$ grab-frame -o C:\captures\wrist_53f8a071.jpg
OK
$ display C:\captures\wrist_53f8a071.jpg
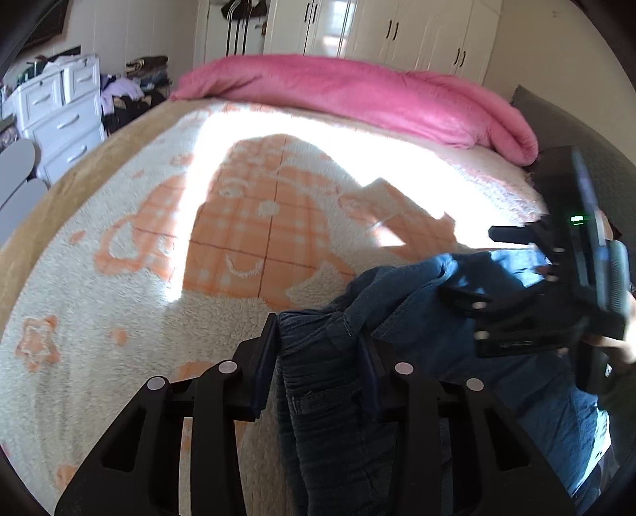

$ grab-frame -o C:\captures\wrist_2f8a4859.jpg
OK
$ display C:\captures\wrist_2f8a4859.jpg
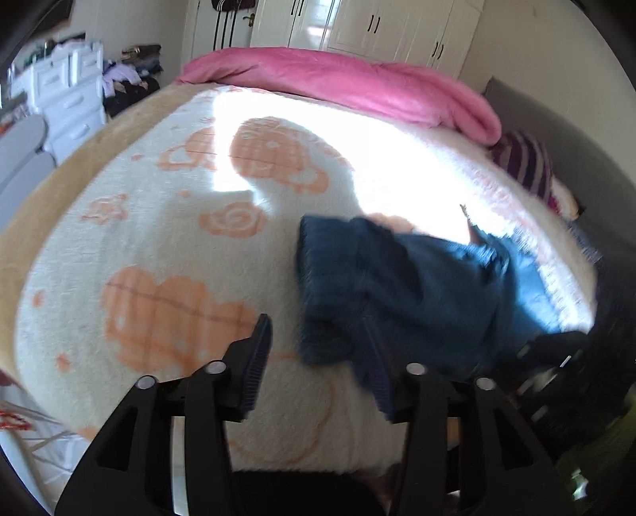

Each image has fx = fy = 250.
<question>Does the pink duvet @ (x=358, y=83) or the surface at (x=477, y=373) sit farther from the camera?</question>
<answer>The pink duvet @ (x=358, y=83)</answer>
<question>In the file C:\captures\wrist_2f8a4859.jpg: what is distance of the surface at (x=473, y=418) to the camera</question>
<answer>~5.1 cm</answer>
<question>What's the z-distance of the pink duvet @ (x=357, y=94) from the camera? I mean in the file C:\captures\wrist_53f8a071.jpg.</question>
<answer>~54.5 cm</answer>
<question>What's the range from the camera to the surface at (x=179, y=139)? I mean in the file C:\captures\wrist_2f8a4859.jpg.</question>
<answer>~33.4 cm</answer>
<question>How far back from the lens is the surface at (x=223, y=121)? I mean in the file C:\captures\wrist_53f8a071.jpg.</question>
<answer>~40.7 cm</answer>
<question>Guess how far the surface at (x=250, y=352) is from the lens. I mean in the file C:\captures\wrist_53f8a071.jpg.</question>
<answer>~8.8 cm</answer>
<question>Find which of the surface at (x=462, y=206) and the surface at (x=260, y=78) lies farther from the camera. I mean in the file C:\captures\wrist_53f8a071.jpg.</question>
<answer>The surface at (x=260, y=78)</answer>
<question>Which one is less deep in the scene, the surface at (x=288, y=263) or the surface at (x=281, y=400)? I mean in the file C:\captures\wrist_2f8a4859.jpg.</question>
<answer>The surface at (x=281, y=400)</answer>
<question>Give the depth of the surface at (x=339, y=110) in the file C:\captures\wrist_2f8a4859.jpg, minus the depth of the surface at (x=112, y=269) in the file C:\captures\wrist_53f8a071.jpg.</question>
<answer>47.5 cm</answer>
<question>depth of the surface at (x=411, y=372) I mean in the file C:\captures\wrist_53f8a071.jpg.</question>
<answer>~7.3 cm</answer>
